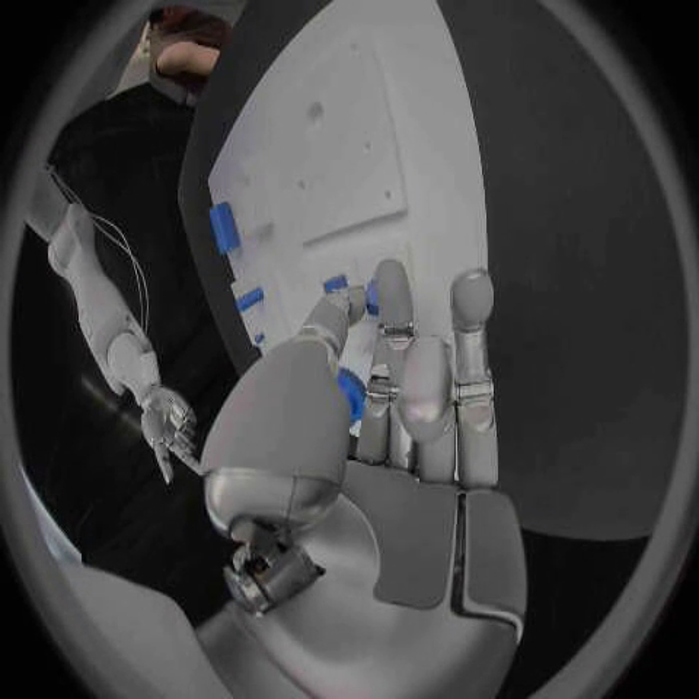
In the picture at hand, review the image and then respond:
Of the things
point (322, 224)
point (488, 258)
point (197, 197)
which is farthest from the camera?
point (197, 197)

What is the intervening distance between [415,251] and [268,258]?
190 mm

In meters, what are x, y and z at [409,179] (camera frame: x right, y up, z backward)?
(0.038, 0.089, -0.109)

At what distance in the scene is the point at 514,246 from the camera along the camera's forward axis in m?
0.090

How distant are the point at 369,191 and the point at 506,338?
12.8 centimetres

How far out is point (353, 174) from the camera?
121 millimetres

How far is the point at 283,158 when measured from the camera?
0.148 metres

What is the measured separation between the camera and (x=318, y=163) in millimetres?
132

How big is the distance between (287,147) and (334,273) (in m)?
0.108

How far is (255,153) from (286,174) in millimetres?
63

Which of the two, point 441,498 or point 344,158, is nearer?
point 441,498

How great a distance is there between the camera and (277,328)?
10.72 inches

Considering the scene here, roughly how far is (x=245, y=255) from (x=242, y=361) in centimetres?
34.3

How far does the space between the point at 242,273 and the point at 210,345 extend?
50.6 centimetres

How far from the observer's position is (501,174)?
7.7 cm

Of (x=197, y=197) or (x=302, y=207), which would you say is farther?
(x=197, y=197)

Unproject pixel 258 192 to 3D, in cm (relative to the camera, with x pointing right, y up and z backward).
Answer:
(-10.3, 13.7, -17.7)

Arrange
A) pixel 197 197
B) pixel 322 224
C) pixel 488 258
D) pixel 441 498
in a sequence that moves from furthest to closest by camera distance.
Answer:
1. pixel 197 197
2. pixel 322 224
3. pixel 488 258
4. pixel 441 498

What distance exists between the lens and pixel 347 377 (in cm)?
22.0

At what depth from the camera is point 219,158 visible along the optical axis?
0.203 metres

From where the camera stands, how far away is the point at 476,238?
10.1 cm

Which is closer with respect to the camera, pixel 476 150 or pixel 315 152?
pixel 476 150

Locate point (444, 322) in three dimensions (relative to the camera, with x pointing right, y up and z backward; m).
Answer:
(0.069, 0.016, -0.138)
